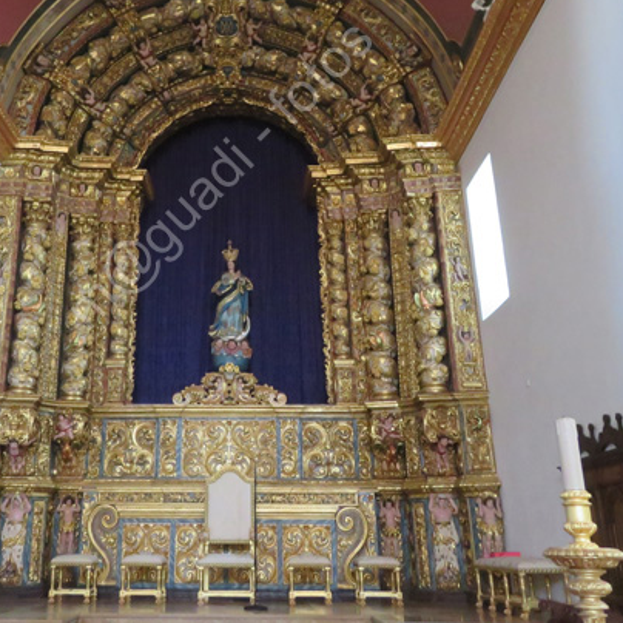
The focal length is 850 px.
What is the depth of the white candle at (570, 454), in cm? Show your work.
Edges: (564, 417), (574, 491)
True size ≈ 26.4 cm
Size in the image = sqrt((574 - 564)^2 + (491 - 417)^2) = 75 px
Distance from the camera = focal length * true size / size in the image = 850 * 26.4 / 75 = 299.2 cm
